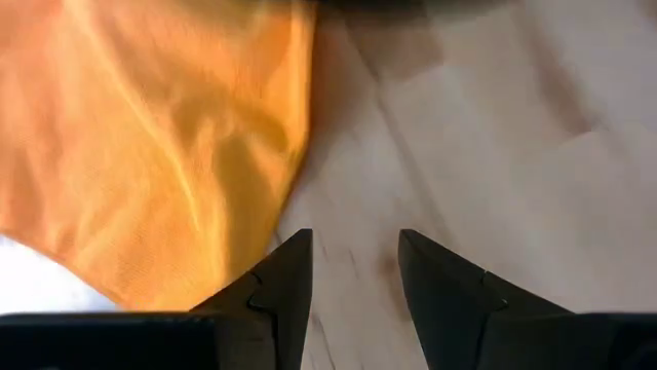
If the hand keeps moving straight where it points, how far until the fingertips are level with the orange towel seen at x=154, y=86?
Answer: 8.8cm
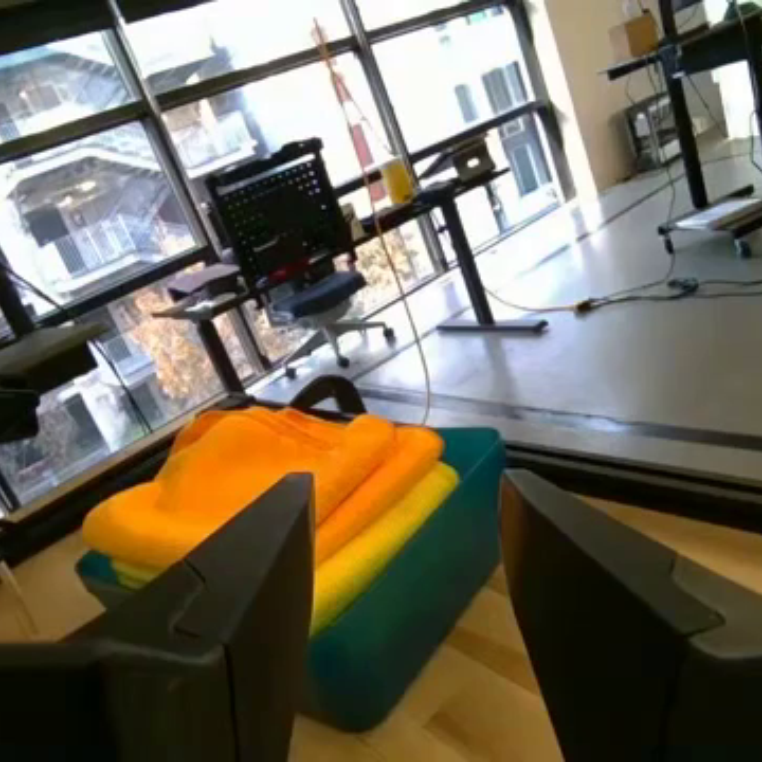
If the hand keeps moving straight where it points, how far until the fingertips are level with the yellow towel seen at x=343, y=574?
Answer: 18.3cm
